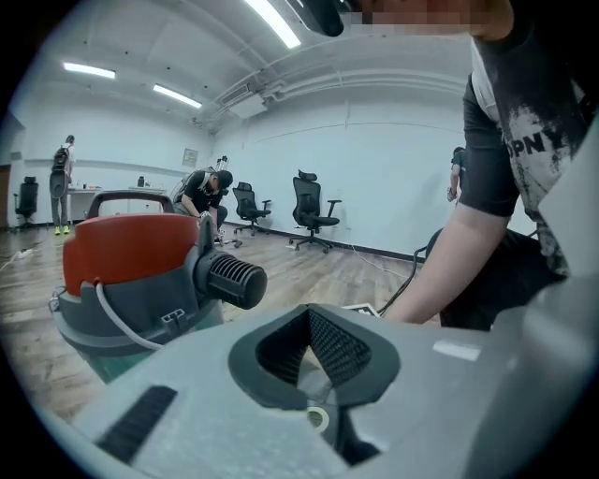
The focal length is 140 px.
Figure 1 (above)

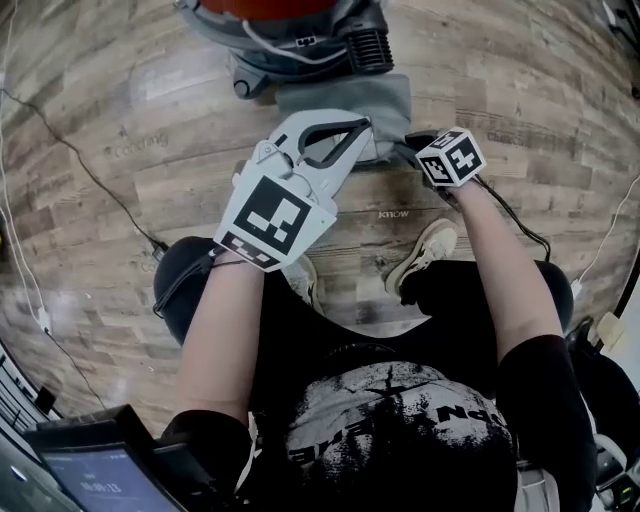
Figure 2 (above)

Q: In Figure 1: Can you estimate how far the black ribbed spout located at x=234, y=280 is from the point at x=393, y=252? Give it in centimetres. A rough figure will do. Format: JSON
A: {"estimate_cm": 226}
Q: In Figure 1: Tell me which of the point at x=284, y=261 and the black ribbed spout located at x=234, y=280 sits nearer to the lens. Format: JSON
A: {"estimate": "black ribbed spout located at x=234, y=280"}
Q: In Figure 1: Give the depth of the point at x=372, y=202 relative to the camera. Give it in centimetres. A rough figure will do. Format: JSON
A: {"estimate_cm": 202}
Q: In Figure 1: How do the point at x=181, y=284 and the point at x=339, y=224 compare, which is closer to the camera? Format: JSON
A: {"estimate": "point at x=181, y=284"}
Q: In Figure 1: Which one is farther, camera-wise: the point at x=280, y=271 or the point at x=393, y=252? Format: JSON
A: {"estimate": "point at x=393, y=252"}
